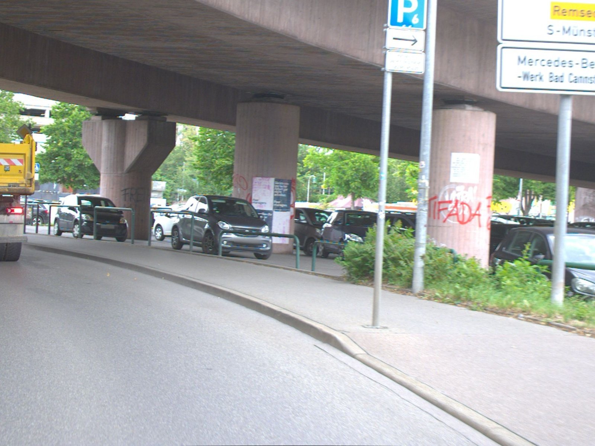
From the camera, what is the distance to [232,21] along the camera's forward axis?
27.4 m

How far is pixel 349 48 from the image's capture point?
97.7 feet

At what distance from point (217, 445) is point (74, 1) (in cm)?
2083

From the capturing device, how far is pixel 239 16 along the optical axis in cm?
2673

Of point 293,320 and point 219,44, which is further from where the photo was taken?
point 219,44

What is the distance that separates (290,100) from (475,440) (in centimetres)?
3232

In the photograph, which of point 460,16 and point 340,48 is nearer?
point 340,48

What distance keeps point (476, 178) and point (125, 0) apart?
12.5 m

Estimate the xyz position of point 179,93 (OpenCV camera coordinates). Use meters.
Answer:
(-4.51, -4.93, 48.60)

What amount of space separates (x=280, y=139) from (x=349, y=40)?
9.99 metres

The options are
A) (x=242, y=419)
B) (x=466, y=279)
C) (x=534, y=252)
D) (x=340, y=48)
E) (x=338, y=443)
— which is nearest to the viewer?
(x=338, y=443)

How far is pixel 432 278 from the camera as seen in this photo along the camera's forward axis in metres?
19.5

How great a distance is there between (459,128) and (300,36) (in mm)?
8112

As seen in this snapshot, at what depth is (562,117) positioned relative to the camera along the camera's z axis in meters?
38.6

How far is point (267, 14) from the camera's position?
88.9ft

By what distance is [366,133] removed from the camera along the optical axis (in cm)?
5634

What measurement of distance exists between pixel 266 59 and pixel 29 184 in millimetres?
9031

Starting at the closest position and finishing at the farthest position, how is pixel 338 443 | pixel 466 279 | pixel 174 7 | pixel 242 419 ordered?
pixel 338 443 < pixel 242 419 < pixel 466 279 < pixel 174 7

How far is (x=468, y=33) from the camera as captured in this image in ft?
111

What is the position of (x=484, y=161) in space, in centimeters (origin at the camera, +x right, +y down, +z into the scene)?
(513, -167, 3501)

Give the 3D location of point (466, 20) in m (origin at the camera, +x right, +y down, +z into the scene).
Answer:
(4.50, -5.33, 33.89)

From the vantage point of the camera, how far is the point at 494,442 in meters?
7.97

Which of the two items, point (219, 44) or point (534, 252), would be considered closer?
point (534, 252)
